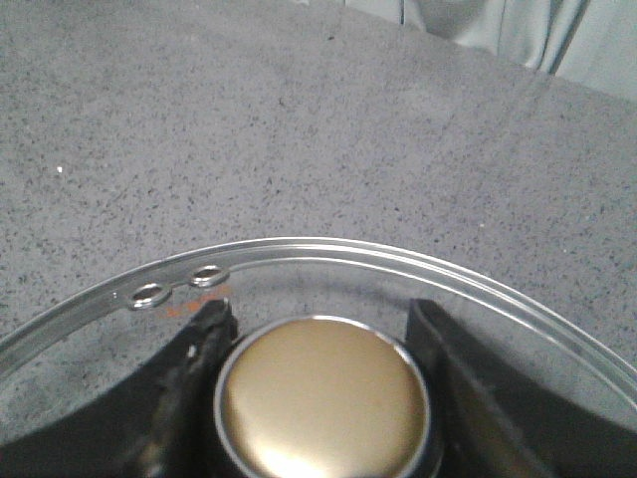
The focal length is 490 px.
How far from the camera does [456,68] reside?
0.493m

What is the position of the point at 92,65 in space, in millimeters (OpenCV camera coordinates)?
(-188, -127, 410)

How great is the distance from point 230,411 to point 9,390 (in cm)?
17.6

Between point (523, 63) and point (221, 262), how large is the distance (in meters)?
0.411

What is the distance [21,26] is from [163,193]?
27.5 cm

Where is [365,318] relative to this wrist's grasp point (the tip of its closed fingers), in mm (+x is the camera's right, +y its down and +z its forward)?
(23, 14, 119)

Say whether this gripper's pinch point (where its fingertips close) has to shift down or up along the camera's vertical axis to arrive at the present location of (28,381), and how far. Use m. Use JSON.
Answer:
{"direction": "down", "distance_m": 0.038}

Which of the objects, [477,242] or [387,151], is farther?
[387,151]

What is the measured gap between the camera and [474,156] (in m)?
0.376

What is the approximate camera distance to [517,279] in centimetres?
28.5

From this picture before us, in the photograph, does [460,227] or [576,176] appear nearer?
[460,227]

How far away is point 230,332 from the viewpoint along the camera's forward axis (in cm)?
10.7

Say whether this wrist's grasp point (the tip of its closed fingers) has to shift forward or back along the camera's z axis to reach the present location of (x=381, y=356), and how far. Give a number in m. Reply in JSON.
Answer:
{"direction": "back", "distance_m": 0.019}

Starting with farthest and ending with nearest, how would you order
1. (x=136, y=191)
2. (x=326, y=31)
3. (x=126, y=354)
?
(x=326, y=31) → (x=136, y=191) → (x=126, y=354)

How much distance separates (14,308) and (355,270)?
160 mm

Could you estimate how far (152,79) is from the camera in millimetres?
406

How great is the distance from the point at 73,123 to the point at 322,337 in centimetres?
31.1

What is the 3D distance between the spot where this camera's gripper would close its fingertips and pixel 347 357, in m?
0.021

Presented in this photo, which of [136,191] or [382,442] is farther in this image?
[136,191]

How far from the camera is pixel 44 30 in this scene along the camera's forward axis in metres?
0.447

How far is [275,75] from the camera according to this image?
435mm

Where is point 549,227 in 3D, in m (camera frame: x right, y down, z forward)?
(0.151, 0.005, 0.323)

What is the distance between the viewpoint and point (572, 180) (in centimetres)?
36.7

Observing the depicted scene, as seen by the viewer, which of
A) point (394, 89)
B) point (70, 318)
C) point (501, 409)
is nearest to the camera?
point (501, 409)

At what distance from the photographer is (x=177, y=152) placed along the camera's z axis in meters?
0.335

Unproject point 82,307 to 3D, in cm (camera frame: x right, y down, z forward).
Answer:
(-9.2, 3.4, 19.3)

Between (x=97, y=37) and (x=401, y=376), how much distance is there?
0.458 m
